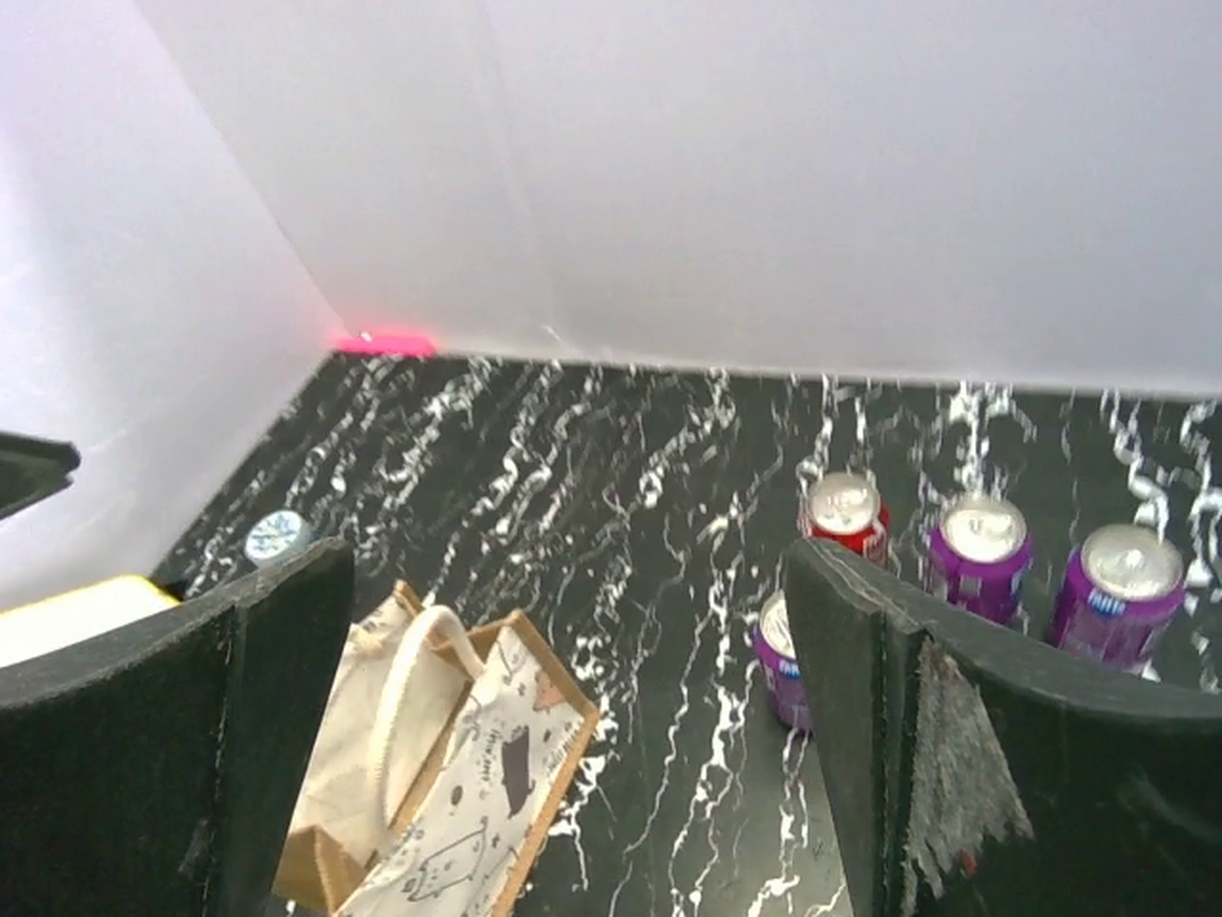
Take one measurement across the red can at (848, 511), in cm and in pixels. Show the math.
Physical span ≈ 6.2 cm
Edges: (806, 495), (886, 526)
Span in pixels = √((886 - 806)² + (526 - 495)²) = 86 px
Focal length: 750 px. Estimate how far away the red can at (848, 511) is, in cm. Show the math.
Depth = focal length · physical span / span in pixels = 750 · 6.2 / 86 = 54.1 cm
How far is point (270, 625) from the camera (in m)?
0.110
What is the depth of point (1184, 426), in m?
0.656
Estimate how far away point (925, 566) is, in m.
0.631
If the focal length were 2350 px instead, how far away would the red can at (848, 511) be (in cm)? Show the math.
Depth = focal length · physical span / span in pixels = 2350 · 6.2 / 86 = 169.4 cm
